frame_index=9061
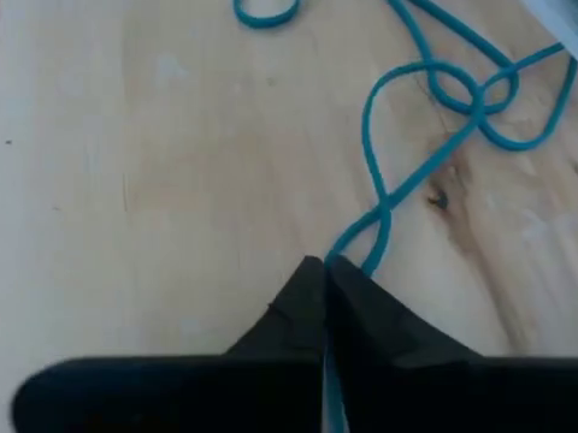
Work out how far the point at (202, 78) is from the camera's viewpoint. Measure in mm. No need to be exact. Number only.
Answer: 124
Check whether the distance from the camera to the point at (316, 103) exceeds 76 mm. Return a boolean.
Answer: true
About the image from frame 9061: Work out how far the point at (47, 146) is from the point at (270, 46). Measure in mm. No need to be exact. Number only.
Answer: 75
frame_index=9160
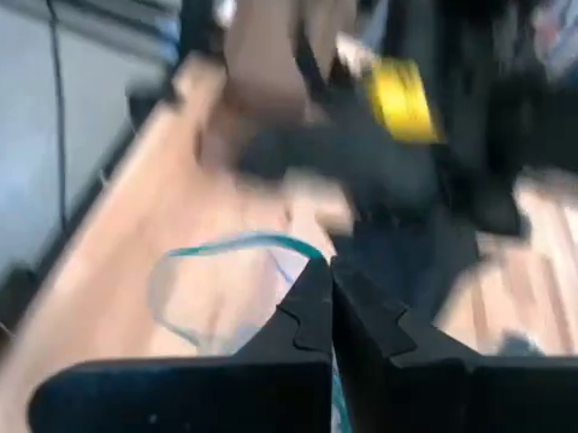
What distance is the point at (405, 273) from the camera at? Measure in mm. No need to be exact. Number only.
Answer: 151
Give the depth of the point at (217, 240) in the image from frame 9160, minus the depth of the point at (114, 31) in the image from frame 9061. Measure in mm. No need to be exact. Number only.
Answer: 259
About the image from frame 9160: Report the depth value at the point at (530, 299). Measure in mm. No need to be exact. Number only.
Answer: 457
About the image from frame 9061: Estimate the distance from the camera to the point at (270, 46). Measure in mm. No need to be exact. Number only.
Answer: 129
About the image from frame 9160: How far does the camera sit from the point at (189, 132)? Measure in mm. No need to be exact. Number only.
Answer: 455
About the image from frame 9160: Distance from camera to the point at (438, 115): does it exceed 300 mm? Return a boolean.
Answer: false
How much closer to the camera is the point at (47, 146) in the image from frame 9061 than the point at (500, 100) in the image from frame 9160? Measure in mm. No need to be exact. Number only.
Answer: 26
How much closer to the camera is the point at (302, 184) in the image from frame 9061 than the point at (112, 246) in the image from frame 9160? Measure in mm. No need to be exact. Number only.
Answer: 243
